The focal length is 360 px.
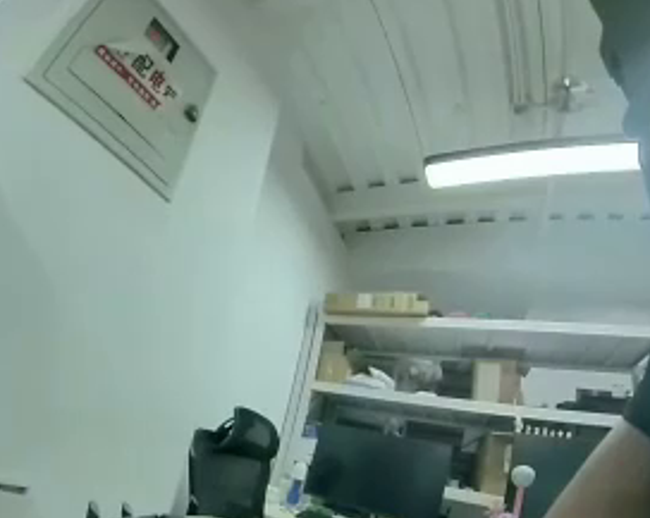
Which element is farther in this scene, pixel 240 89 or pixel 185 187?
pixel 240 89

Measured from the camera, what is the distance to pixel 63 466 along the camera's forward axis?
20.57 inches

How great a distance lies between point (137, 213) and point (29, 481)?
670 mm

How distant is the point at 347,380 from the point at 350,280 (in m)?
1.12

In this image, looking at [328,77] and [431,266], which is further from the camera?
[431,266]

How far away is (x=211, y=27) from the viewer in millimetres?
1203

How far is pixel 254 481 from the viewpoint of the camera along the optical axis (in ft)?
3.91

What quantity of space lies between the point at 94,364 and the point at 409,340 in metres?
1.97

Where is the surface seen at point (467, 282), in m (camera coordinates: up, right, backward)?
(-0.151, 1.046, -2.834)

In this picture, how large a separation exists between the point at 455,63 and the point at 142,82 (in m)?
1.64

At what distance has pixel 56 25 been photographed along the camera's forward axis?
0.62m

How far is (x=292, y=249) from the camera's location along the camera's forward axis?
2.15 m

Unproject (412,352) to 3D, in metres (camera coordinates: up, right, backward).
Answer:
(-0.599, 0.601, -2.517)

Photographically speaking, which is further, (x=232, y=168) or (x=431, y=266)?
(x=431, y=266)

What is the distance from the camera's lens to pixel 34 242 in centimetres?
53.6

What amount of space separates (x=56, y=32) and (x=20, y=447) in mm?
923

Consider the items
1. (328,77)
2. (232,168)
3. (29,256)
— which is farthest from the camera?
(328,77)

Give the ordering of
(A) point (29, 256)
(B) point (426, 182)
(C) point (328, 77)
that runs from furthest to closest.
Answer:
1. (B) point (426, 182)
2. (C) point (328, 77)
3. (A) point (29, 256)

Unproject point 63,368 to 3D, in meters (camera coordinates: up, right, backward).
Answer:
(-0.213, -0.509, -0.564)

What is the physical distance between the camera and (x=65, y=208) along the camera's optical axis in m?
0.61

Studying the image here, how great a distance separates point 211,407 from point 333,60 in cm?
181.0

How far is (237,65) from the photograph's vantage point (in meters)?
1.33

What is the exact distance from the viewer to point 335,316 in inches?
86.87
